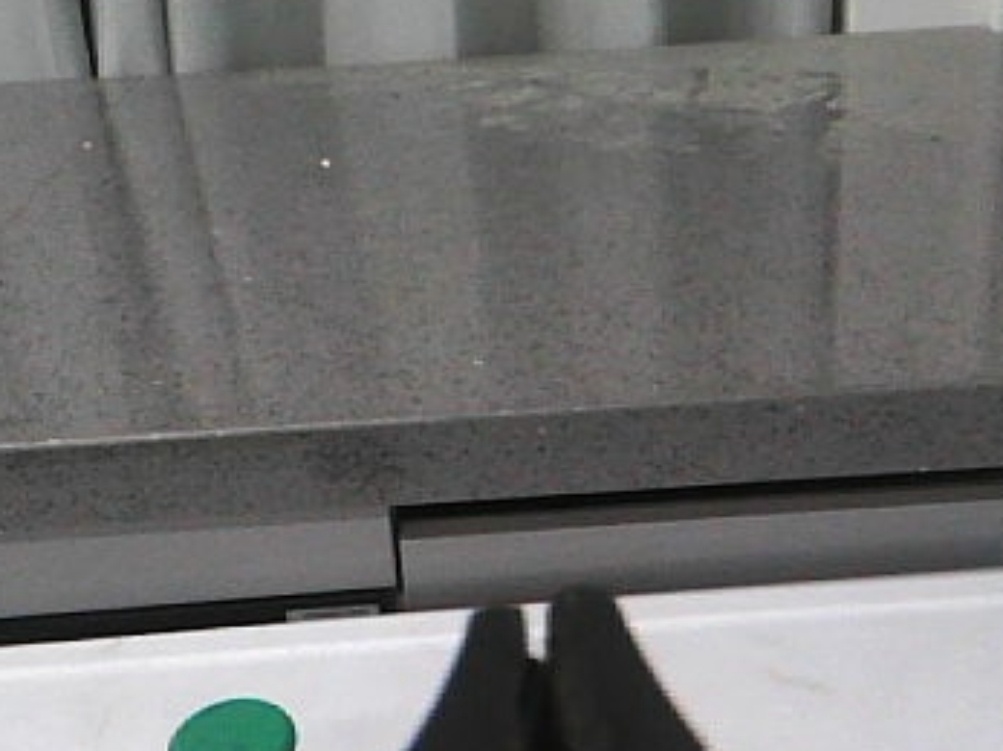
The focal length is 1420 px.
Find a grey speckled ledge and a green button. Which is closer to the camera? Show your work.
Grey speckled ledge: at (316, 293), depth: about 69.3 cm
Green button: at (232, 746), depth: about 42.8 cm
Compare the depths: 42.8 < 69.3
Answer: green button
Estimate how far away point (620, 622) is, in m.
0.106
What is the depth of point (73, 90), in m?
1.087
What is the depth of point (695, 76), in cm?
104.8
